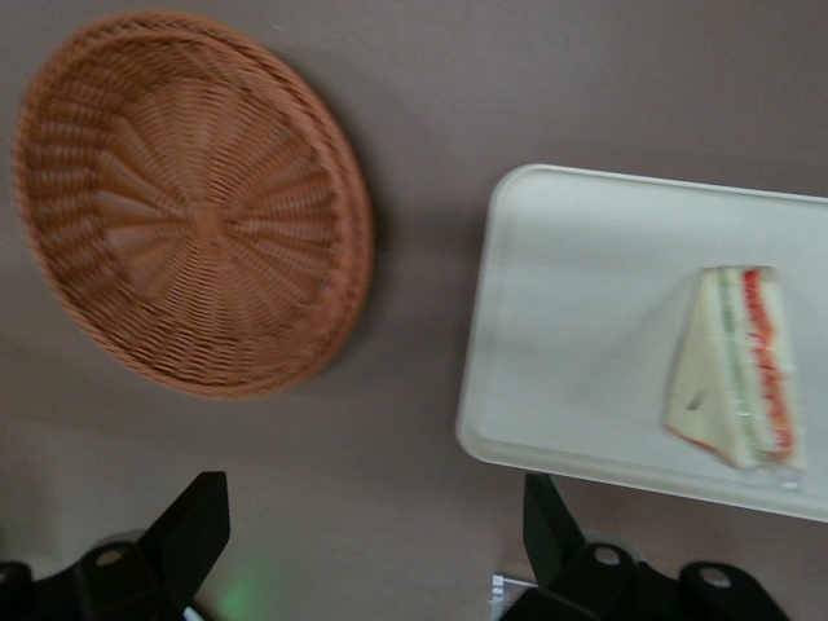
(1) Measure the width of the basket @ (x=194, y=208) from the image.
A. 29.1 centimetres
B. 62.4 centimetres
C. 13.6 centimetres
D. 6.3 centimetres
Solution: A. 29.1 centimetres
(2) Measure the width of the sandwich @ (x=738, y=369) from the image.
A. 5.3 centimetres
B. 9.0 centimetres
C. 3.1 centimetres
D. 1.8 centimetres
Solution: B. 9.0 centimetres
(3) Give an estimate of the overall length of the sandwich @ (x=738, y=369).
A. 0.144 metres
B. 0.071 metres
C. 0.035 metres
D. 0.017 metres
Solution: A. 0.144 metres
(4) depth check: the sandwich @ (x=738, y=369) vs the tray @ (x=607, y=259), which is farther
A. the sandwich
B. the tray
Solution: B. the tray
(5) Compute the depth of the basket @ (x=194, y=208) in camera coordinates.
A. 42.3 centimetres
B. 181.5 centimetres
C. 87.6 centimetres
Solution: A. 42.3 centimetres
